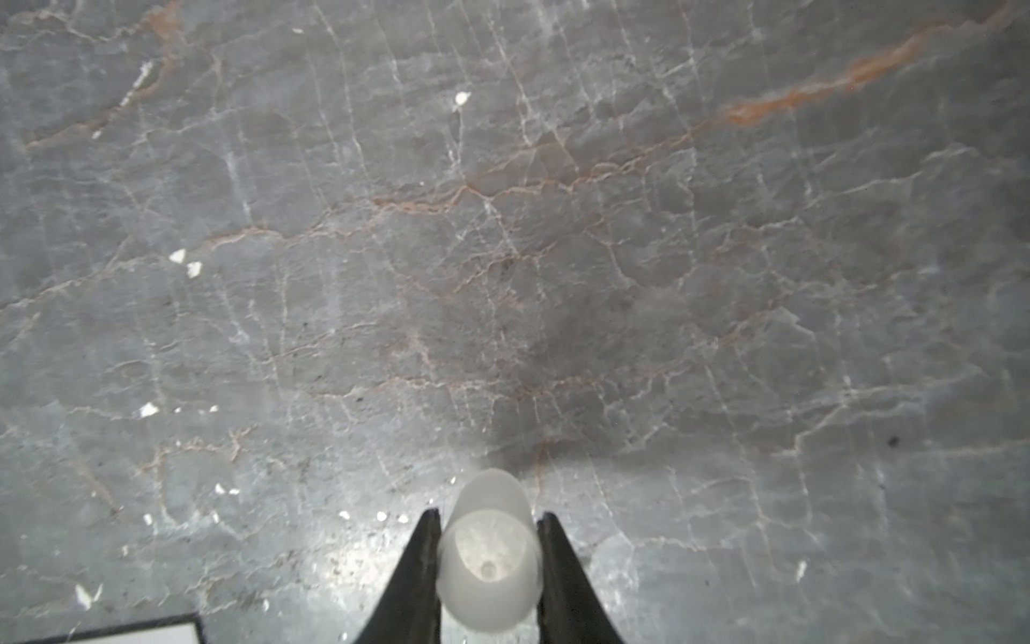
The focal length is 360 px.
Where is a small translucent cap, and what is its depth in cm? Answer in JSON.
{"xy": [491, 560], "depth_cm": 7.9}
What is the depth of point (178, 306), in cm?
12.8
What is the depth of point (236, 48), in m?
0.121
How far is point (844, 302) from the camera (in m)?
0.108
